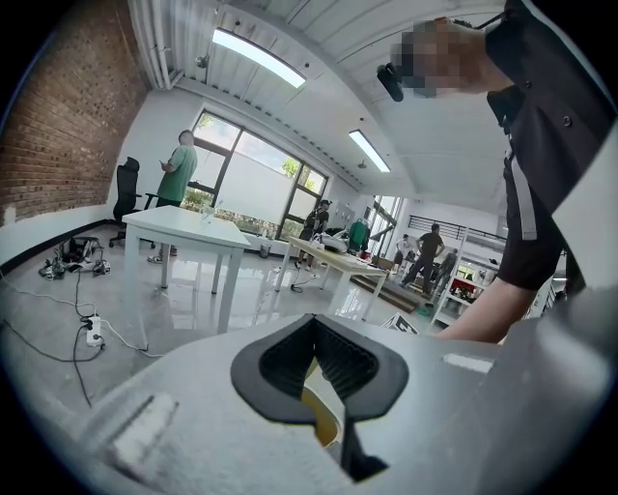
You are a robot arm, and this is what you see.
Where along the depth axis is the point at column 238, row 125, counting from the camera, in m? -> 2.33 meters
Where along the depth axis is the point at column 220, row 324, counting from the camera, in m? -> 0.69 meters
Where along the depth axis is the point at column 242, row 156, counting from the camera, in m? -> 2.66 meters
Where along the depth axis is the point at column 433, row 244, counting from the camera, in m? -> 2.86 meters
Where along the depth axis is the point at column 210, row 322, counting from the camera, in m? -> 0.92 meters
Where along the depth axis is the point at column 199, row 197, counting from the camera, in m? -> 2.41 meters
